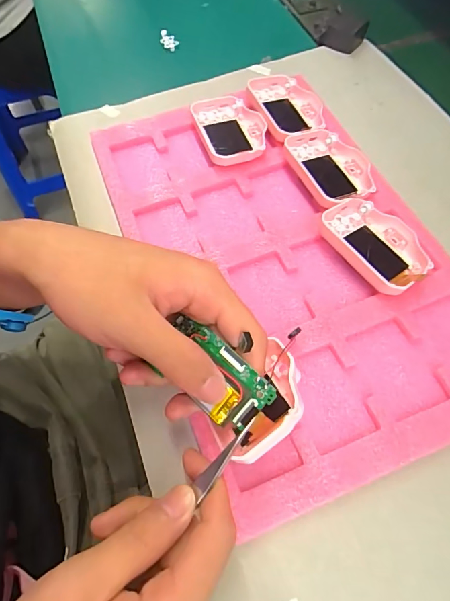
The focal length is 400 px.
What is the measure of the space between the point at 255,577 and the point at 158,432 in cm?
10.2

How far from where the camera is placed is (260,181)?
0.36 metres

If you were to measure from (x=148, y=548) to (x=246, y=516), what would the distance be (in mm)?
66

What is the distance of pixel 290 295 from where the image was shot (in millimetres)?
306

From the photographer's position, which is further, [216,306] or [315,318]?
[315,318]

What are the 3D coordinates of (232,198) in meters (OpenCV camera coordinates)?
(0.006, -0.091, 0.355)

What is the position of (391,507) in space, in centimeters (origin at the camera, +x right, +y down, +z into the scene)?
(10.0, 12.5, 23.8)

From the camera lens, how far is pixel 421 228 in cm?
32.1

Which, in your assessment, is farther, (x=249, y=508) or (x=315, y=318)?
(x=315, y=318)

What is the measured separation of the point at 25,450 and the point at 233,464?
8.11 inches

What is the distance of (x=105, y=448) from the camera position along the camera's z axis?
402 mm

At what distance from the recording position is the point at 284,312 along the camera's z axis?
0.976ft

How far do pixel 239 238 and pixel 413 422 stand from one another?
185 millimetres

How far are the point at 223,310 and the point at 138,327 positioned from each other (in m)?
0.05

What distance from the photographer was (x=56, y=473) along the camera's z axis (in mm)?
338

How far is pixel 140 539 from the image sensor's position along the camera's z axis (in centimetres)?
18.6

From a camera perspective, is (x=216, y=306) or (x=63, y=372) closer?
(x=216, y=306)

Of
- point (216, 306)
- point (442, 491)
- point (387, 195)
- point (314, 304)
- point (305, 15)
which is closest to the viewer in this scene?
point (216, 306)

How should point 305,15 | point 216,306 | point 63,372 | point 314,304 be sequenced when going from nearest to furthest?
1. point 216,306
2. point 314,304
3. point 63,372
4. point 305,15

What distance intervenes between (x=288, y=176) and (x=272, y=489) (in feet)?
0.85

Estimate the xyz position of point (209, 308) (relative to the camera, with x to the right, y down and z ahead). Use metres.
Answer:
(-0.008, 0.004, 0.211)

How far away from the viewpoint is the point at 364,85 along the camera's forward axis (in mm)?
429

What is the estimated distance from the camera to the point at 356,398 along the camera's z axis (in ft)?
0.88
